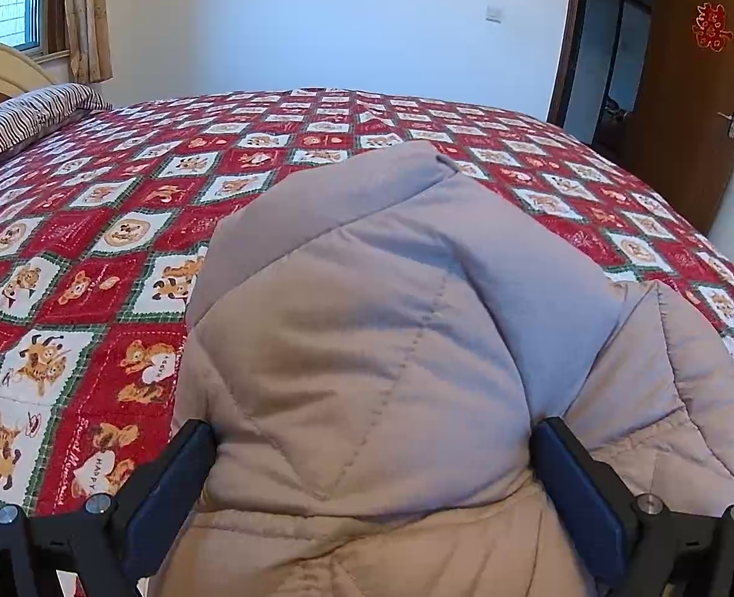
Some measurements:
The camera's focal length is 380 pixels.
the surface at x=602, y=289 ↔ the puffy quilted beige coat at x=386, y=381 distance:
7.8 cm
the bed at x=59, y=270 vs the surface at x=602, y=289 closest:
The surface at x=602, y=289
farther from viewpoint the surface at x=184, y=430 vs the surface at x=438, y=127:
The surface at x=438, y=127
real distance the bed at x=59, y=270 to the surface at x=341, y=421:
35.1 cm
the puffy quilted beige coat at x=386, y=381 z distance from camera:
8.9 cm
